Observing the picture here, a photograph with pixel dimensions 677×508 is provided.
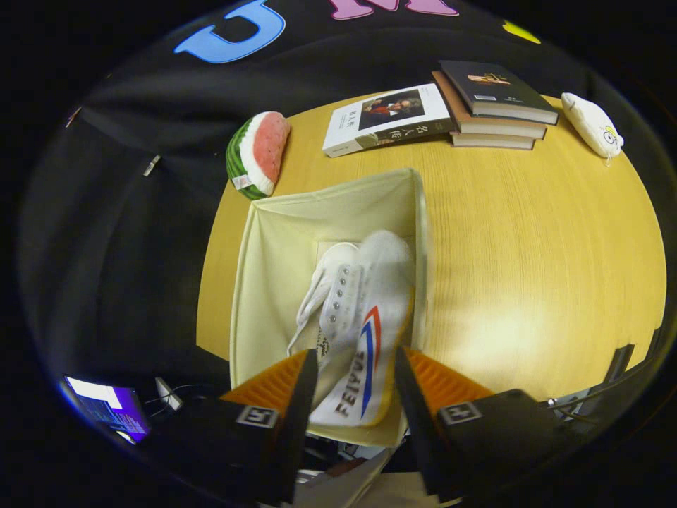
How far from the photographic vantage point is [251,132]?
445 millimetres

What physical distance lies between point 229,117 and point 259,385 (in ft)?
2.978

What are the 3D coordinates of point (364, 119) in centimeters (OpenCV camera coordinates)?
(4.6, -31.9, 40.0)

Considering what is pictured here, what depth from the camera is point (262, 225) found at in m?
0.278

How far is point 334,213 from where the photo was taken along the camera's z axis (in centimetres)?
26.0

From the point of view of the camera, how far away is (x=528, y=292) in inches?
9.65

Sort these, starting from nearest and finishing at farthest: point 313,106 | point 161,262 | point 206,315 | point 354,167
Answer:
point 354,167 < point 206,315 < point 313,106 < point 161,262

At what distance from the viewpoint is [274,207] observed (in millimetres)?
262

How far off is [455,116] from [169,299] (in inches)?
43.14

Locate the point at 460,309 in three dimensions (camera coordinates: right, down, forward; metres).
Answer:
(0.174, 0.091, 0.291)

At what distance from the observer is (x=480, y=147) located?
32.8cm

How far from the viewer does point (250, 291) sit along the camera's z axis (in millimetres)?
259

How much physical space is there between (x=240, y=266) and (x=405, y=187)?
7.87 inches

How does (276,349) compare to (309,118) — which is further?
(309,118)

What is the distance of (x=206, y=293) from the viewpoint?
1.804 feet

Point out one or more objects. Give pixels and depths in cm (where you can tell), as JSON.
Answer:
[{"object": "lit screen", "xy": [107, 408]}, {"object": "watermelon-slice plush", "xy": [258, 152], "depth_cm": 44.9}, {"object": "white canvas shoe", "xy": [378, 310]}, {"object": "white book", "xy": [387, 118], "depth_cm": 36.4}, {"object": "small white plush", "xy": [593, 126]}, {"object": "cream fabric storage box", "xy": [272, 276], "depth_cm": 29.9}]

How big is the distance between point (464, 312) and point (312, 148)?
1.688ft

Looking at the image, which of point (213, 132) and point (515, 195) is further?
point (213, 132)
